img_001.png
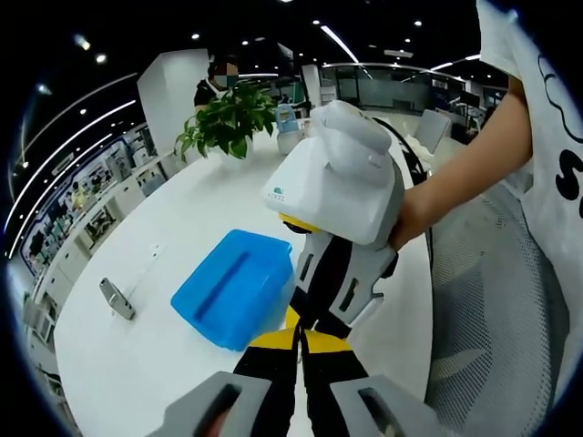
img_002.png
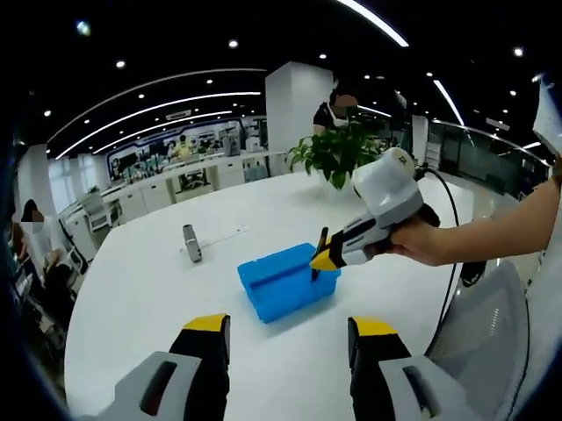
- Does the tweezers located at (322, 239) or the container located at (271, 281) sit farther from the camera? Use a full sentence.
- Comparing the tweezers located at (322, 239) with the container located at (271, 281), the object at greater depth is the container.
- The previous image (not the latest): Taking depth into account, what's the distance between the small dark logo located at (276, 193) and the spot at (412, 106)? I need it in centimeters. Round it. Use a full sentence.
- As the crow flies, the small dark logo located at (276, 193) to the spot at (412, 106) is 608 centimetres.
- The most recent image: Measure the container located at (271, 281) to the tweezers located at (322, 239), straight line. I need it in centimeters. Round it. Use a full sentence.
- A string stretched from the container located at (271, 281) to the tweezers located at (322, 239) would measure 16 centimetres.
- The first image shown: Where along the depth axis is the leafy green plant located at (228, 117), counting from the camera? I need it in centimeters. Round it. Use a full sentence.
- The depth of the leafy green plant located at (228, 117) is 47 centimetres.
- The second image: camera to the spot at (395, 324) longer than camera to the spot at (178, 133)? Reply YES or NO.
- NO
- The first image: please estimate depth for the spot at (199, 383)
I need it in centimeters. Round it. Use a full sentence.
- The distance between the lens and the spot at (199, 383) is 17 centimetres.
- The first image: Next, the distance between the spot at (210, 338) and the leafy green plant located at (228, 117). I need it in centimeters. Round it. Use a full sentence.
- The 3D distance between the spot at (210, 338) and the leafy green plant located at (228, 117) comes to 57 centimetres.
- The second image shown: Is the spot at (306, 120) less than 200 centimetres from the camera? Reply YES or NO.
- NO
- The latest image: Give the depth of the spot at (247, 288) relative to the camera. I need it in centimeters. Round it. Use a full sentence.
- The spot at (247, 288) is at a depth of 30 centimetres.
